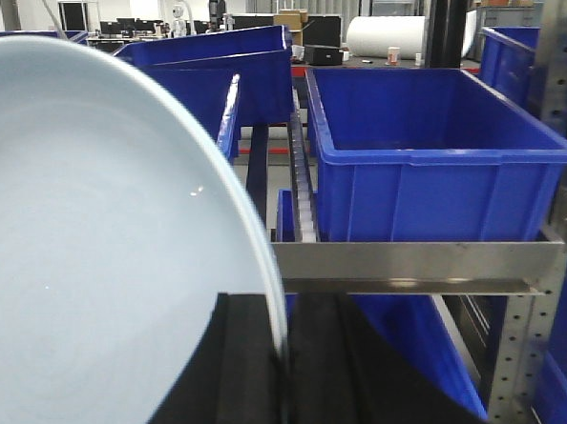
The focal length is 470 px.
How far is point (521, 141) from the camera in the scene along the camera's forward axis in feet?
2.488

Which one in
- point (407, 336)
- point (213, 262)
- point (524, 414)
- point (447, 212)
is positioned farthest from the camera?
point (407, 336)

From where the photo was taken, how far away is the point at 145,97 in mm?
130

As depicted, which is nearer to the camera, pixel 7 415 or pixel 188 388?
pixel 188 388

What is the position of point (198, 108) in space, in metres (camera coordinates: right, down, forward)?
(-0.197, -0.241, 1.084)

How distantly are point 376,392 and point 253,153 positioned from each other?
0.989 metres

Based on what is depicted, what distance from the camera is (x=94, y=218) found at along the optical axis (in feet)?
0.495

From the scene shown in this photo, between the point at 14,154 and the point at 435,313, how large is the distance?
3.515 ft

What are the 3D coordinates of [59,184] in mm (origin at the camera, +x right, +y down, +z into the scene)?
(-72, -9, 153)

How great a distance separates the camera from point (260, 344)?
9.3 centimetres

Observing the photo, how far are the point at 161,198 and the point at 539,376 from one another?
0.889 meters

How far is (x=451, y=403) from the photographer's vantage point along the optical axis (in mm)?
74

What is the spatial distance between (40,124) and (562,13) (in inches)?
31.84

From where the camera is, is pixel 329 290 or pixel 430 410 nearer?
pixel 430 410

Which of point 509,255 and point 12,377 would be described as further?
point 509,255

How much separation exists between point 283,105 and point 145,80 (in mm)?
1053

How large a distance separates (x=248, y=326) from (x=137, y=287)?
0.064 metres

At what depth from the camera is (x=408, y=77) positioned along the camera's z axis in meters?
1.068

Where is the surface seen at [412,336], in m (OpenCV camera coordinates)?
(0.315, 0.305, 1.172)

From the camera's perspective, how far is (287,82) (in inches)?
44.06

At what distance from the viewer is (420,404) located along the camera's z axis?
73 millimetres

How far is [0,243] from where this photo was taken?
0.522 feet

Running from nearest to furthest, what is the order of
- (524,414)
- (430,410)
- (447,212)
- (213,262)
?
(430,410) → (213,262) → (447,212) → (524,414)
